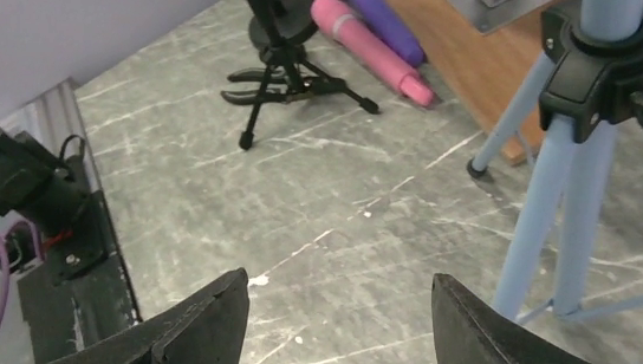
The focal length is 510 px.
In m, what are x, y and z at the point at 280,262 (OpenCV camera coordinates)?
(-0.041, 0.083, 0.524)

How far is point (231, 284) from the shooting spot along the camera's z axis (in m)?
0.132

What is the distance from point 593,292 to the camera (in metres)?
0.403

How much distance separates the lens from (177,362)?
9.2 centimetres

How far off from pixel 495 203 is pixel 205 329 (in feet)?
1.377

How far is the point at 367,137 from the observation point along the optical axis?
585 mm

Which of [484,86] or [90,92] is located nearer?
[484,86]

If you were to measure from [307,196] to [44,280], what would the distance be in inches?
12.99

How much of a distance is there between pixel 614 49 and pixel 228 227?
461mm

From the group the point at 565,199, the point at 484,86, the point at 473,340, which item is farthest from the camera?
the point at 484,86

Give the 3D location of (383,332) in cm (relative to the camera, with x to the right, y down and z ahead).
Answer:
(5.5, 13.3, 44.4)

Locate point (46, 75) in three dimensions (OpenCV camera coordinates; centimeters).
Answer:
(-42.9, -16.6, 84.3)

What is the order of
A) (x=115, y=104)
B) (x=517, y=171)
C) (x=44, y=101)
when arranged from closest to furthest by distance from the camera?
(x=517, y=171) < (x=115, y=104) < (x=44, y=101)

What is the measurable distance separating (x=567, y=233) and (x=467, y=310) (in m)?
0.222

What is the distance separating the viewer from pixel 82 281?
59.6cm

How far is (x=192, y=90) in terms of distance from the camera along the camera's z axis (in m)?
0.745

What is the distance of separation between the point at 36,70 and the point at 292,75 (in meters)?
0.466

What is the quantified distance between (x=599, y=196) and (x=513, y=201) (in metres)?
0.213

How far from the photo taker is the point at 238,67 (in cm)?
74.0

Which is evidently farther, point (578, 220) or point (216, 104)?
point (216, 104)

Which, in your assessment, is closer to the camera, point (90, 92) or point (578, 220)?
point (578, 220)

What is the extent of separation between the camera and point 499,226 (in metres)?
0.467

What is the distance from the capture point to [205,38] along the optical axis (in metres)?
0.811
